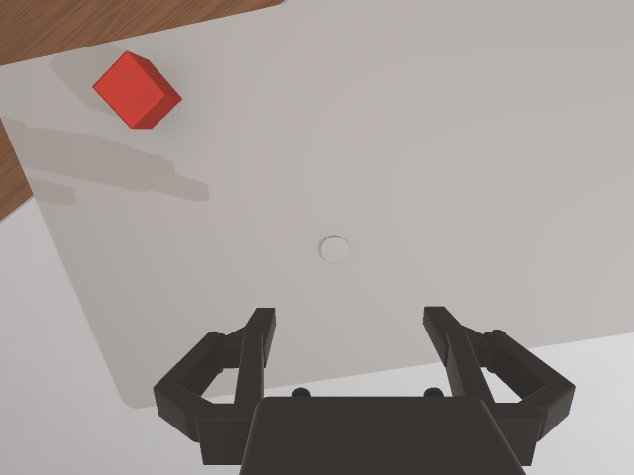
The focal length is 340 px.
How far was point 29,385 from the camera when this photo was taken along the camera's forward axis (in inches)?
11.41

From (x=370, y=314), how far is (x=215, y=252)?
12.7 centimetres

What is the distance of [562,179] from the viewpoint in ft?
0.773

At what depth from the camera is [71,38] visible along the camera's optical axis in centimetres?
82.7

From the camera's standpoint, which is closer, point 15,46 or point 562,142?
point 562,142

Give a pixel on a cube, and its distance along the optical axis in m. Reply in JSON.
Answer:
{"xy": [137, 91], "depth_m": 0.193}

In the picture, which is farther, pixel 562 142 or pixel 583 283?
pixel 583 283

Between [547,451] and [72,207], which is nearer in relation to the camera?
[72,207]

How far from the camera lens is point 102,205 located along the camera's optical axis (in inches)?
9.54

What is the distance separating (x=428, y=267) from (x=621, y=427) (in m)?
0.238

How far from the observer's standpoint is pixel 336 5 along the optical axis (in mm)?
206

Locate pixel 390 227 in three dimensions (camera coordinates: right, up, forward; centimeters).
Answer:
(5.3, 0.7, 24.6)

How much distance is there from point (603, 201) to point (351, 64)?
0.199m

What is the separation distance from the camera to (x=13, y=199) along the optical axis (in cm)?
94.3

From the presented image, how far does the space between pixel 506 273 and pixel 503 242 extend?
2.5cm

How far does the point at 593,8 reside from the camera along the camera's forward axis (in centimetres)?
20.6

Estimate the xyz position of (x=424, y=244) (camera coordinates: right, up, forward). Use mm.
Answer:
(78, -5, 250)

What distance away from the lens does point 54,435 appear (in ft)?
1.003
